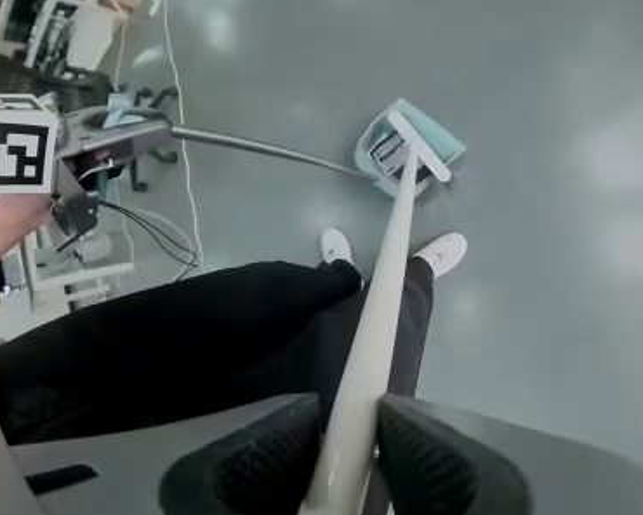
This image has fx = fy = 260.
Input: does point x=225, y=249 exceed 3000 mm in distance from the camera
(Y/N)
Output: N.
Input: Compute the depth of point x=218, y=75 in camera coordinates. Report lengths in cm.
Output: 118.5 cm.
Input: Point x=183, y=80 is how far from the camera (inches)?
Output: 52.3 in.
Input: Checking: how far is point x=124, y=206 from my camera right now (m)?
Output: 1.819 m.
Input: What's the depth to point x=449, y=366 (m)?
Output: 0.836 m.
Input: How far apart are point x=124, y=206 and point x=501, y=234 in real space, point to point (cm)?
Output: 240.8 cm.
